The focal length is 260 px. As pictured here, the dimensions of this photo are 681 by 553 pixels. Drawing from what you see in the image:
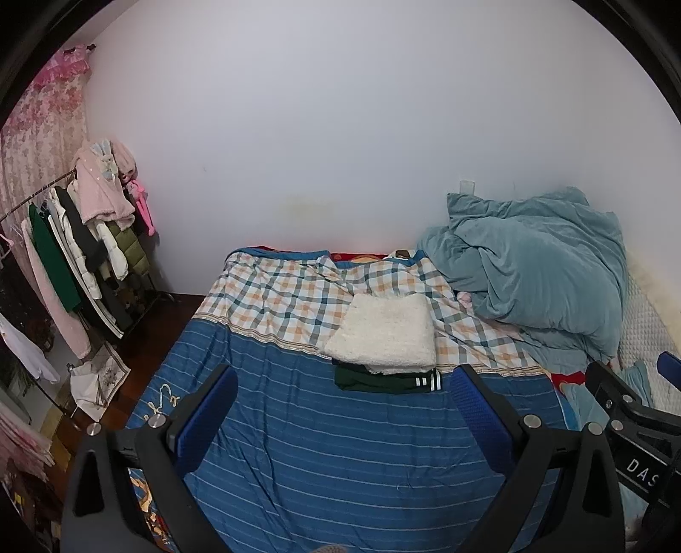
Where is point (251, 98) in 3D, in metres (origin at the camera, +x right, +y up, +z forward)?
(-0.446, 0.879, 0.940)

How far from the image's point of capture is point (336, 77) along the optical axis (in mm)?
874

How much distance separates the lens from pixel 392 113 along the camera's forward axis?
0.969 metres

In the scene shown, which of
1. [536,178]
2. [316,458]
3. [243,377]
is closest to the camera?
[316,458]

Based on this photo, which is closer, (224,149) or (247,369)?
(247,369)

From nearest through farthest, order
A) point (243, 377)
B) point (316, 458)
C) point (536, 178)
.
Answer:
point (316, 458) < point (243, 377) < point (536, 178)

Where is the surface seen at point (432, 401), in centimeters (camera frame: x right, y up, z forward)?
(26.8, -36.3, 69.8)

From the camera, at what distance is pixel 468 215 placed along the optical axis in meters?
1.210

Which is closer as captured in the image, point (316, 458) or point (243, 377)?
point (316, 458)

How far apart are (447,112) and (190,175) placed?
1374 mm

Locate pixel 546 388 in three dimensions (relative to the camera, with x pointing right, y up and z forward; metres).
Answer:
(0.741, -0.388, 0.674)

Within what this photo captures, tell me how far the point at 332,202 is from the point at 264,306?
62.0 cm

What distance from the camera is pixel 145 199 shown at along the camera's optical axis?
126.7 cm

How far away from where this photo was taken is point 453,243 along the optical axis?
3.805 feet

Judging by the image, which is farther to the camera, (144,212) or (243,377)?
(144,212)

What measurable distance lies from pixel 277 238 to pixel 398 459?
4.023 feet

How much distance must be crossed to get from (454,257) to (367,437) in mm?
860

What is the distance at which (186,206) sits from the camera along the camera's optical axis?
129.6cm

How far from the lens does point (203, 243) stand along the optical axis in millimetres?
1446

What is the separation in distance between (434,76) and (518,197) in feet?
2.523

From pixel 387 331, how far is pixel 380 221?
0.669m

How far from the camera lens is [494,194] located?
113.8 cm

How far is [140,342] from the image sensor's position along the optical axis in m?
1.432
